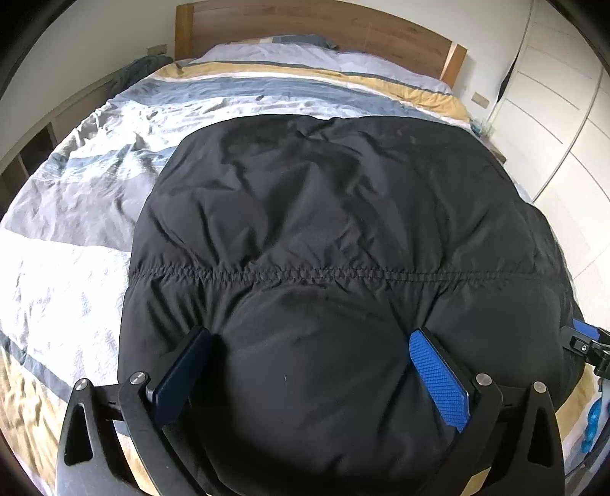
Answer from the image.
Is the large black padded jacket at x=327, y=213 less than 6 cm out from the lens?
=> no
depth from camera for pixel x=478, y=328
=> about 10.5 cm
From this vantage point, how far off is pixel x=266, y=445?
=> about 8.1 cm
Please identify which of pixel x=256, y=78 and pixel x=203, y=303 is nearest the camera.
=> pixel x=203, y=303
